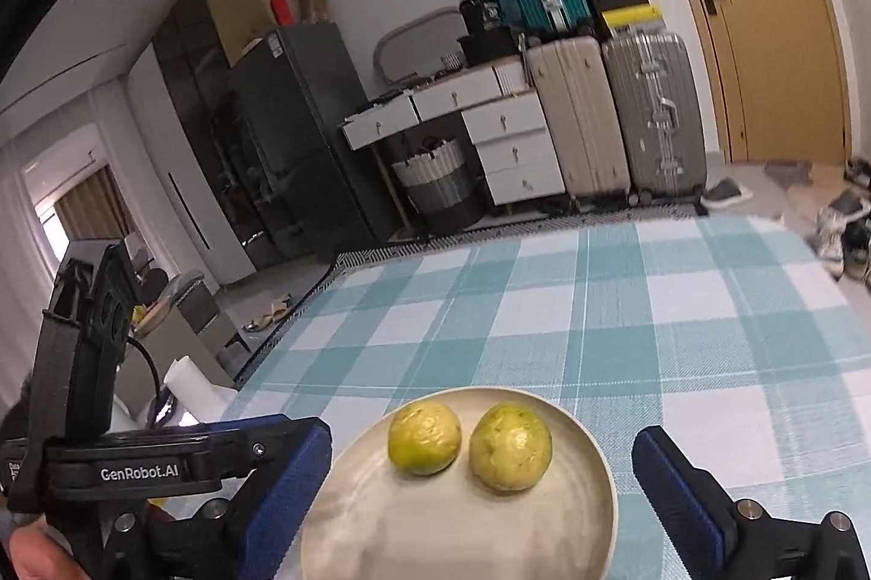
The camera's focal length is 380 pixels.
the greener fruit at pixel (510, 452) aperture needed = 47 mm.
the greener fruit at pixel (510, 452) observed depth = 192 mm.
